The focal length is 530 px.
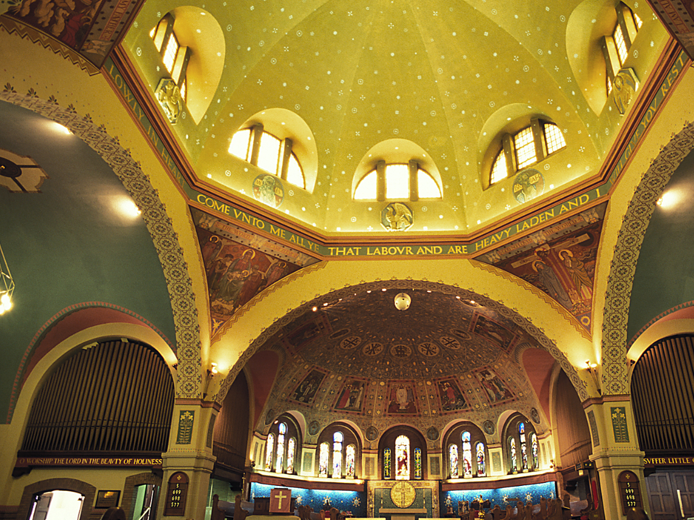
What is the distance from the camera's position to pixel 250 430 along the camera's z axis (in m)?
19.0

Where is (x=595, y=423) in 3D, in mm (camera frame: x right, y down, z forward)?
(6230, 4104, 12972)

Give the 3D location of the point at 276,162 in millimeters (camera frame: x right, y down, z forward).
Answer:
(-1966, -2770, 15307)

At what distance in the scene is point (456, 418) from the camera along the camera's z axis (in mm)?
22543

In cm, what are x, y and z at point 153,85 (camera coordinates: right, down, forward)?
(-390, -353, 1114)

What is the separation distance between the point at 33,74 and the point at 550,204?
10835 millimetres

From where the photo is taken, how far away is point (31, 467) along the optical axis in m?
15.3

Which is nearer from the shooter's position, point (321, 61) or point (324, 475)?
point (321, 61)

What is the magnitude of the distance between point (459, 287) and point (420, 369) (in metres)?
8.06

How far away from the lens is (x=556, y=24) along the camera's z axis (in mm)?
11918

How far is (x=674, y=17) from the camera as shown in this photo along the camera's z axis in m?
7.63

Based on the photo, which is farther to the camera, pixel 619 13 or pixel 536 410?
pixel 536 410

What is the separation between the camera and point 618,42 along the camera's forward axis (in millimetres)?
11181

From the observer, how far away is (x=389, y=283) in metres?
14.9

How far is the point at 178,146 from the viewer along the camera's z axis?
1213cm

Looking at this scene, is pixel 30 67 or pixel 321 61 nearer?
pixel 30 67

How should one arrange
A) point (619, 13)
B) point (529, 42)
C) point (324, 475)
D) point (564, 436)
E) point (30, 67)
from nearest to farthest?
1. point (30, 67)
2. point (619, 13)
3. point (529, 42)
4. point (564, 436)
5. point (324, 475)

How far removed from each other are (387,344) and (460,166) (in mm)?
8166

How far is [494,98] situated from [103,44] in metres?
9.48

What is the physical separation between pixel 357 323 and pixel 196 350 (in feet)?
21.0

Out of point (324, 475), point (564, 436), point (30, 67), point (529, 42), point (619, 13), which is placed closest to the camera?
point (30, 67)

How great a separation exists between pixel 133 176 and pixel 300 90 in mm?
5343

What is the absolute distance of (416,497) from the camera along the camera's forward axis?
21849 millimetres
